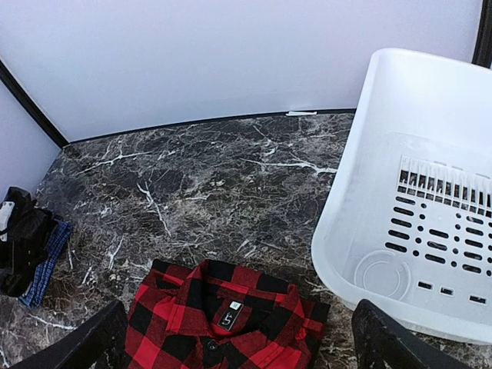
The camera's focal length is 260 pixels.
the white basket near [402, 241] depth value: 11 inches
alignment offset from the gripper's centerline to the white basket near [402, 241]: 8 inches to the right and 4 inches down
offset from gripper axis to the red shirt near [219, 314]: 1 inch to the left and 7 inches down
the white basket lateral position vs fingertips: 8 inches to the right
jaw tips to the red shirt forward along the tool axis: 5 inches
